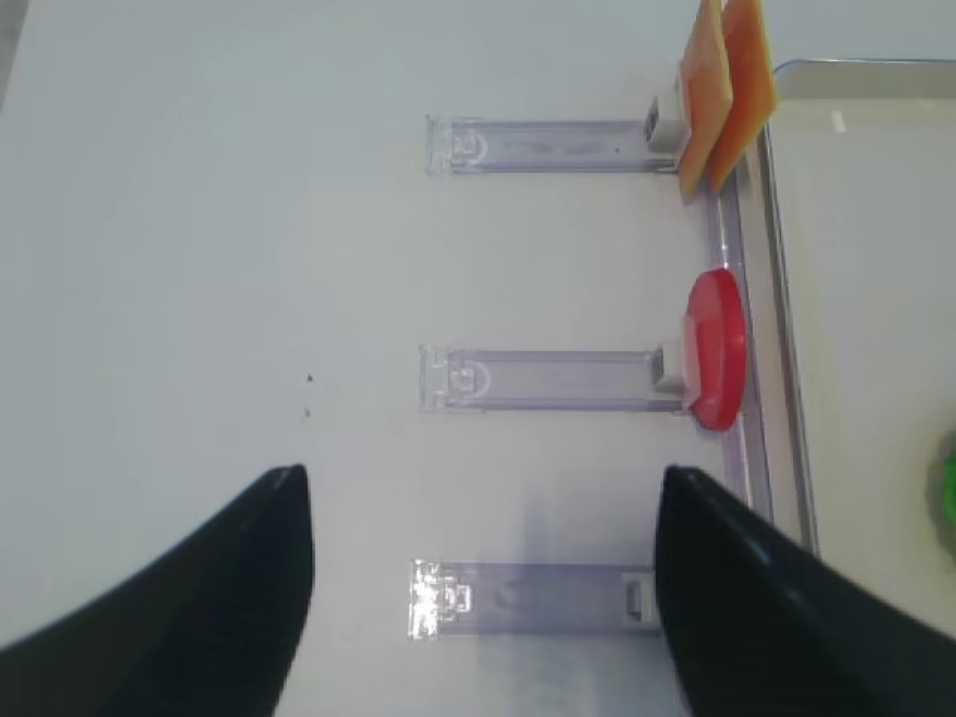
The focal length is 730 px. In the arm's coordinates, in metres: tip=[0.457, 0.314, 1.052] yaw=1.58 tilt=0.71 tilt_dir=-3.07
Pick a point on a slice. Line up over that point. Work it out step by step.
Slice: pixel (744, 36)
Spot straight below the gripper: (508, 554)
Gap right in the image ≈ 0.128 m
Gap up in the image ≈ 0.253 m
Image right, in the arm's axes = (cos(yaw), sin(yaw)) = (cos(1.58), sin(1.58)) = (-0.009, 1.000)
Image up, in the arm's axes = (-sin(yaw), cos(yaw)) = (-1.000, -0.009)
Move = gap right × image right + gap up × image up = 0.128 × (-0.009, 1.000) + 0.253 × (-1.000, -0.009) = (-0.254, 0.126) m
New position = tip + move = (0.457, 0.314) + (-0.254, 0.126) = (0.203, 0.440) m
Length of the move = √((-0.254)² + 0.126²) = 0.284 m
Lined up before moving (within 0.02 m)? 0.284 ≥ 0.02, so no
